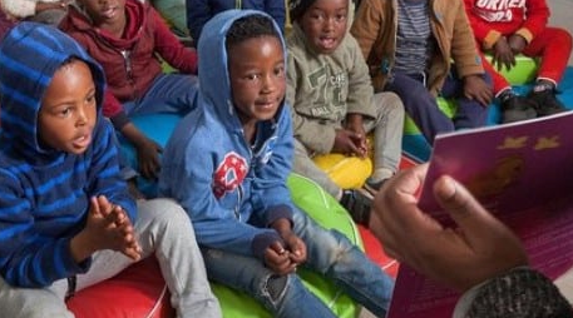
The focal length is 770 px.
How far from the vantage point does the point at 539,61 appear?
349cm

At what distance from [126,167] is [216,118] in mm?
551

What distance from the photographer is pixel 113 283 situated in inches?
75.9

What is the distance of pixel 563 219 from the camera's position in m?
0.93

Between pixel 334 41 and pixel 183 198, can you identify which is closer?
pixel 183 198

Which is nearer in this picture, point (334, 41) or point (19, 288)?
point (19, 288)

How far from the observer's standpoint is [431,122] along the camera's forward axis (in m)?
2.98

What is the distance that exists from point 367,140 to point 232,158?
92cm

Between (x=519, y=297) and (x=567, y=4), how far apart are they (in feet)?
15.9

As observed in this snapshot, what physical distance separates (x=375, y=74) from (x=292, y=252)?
4.57 ft

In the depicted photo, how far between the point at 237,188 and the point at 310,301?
1.28 ft

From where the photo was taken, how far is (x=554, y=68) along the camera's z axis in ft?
10.9

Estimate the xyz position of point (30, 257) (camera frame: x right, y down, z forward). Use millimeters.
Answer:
(-570, 219, 1674)

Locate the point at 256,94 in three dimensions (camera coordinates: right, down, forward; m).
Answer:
(-0.08, -0.17, 2.05)

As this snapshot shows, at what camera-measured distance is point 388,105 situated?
2.91 metres

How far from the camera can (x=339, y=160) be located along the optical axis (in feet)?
8.99

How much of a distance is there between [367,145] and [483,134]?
2.13 meters

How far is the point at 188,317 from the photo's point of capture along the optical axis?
185 centimetres

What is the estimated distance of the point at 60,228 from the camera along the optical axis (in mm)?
1765

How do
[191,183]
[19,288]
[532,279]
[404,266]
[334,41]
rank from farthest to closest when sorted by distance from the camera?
1. [334,41]
2. [191,183]
3. [19,288]
4. [404,266]
5. [532,279]

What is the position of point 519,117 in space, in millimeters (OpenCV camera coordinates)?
(934, -169, 3156)

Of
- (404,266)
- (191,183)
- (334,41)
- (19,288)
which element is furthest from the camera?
(334,41)
